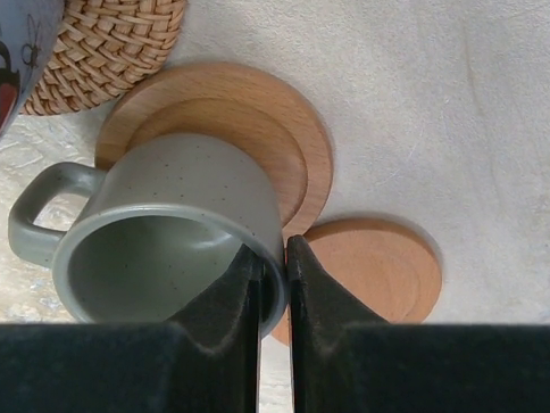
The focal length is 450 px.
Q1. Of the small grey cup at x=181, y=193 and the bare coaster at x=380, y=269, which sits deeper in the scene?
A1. The bare coaster

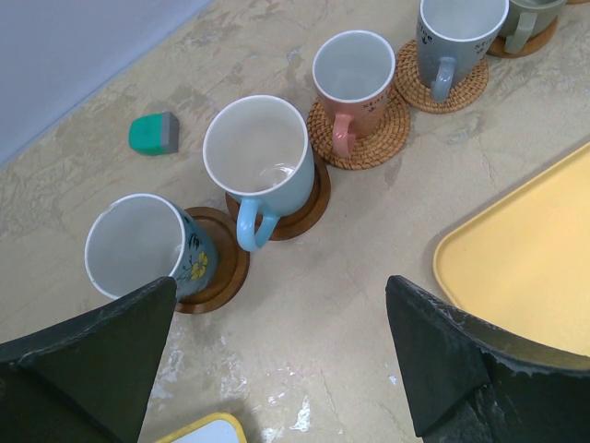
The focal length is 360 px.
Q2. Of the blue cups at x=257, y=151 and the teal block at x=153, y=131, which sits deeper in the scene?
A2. The teal block

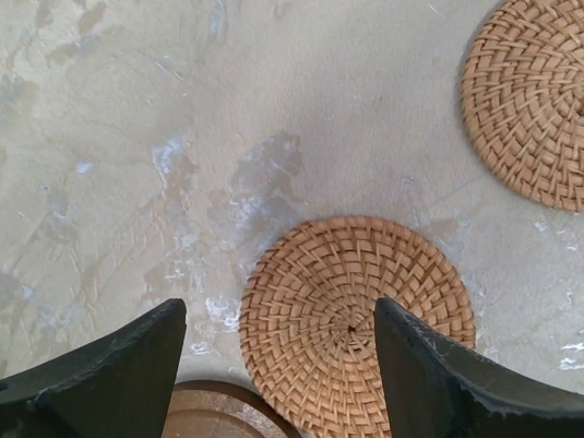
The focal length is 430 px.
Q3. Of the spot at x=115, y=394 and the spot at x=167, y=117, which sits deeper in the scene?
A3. The spot at x=167, y=117

